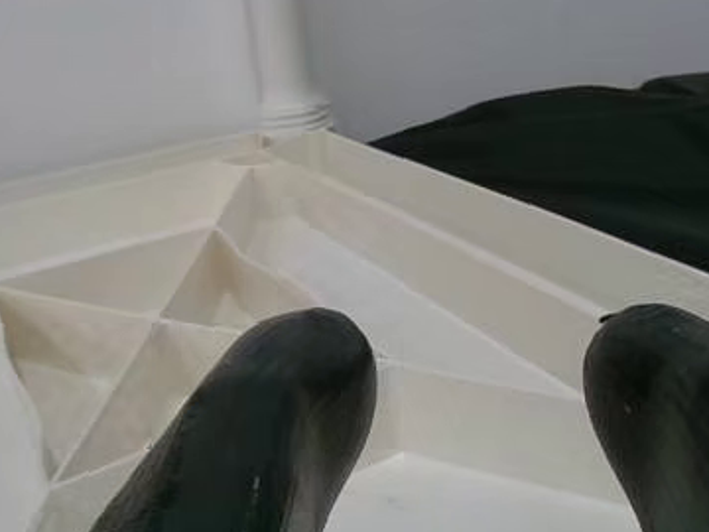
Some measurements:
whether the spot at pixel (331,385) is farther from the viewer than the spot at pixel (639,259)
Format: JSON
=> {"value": false}
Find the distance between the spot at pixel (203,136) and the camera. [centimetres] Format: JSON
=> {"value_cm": 58.1}
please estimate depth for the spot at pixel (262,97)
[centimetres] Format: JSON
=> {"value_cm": 57.5}
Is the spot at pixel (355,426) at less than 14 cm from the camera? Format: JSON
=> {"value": true}
